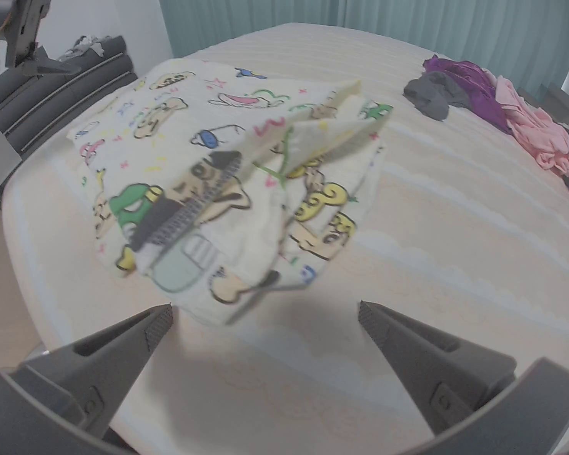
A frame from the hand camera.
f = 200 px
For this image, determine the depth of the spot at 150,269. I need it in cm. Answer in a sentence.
The distance between the camera and the spot at 150,269 comes out to 7.8 cm.
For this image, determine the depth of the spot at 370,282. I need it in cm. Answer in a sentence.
The distance between the camera and the spot at 370,282 comes out to 10.6 cm.
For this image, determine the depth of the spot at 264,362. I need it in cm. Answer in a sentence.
The distance between the camera and the spot at 264,362 comes out to 8.2 cm.
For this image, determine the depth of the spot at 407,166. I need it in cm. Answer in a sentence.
The distance between the camera and the spot at 407,166 comes out to 15.9 cm.
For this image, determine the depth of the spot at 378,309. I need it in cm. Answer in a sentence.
The distance between the camera and the spot at 378,309 comes out to 8.4 cm.
